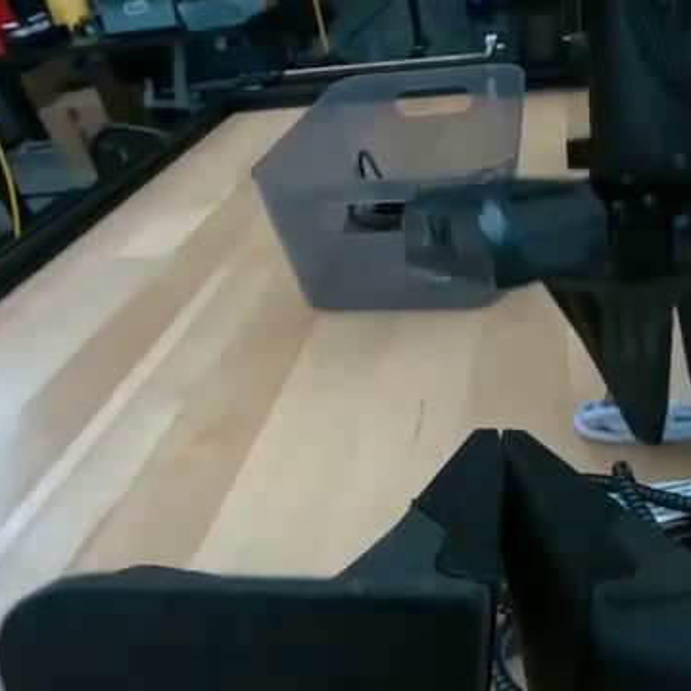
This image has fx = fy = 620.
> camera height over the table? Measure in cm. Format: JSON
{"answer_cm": 19.8}
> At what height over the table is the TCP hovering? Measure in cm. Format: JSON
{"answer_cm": 11.5}
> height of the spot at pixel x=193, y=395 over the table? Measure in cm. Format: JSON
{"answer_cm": 0.0}
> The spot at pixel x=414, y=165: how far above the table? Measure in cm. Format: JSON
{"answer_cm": 2.1}
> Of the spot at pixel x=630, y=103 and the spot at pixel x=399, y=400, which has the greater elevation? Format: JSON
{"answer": "spot at pixel x=630, y=103"}
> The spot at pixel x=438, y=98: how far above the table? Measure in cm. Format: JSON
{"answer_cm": 6.4}
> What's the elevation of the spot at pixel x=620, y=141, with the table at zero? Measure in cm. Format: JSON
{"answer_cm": 13.0}
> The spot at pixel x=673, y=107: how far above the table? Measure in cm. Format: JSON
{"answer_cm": 13.9}
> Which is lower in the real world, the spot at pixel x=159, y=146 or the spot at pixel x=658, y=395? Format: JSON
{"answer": "spot at pixel x=159, y=146"}
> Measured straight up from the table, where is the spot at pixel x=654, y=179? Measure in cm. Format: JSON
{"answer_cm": 12.0}
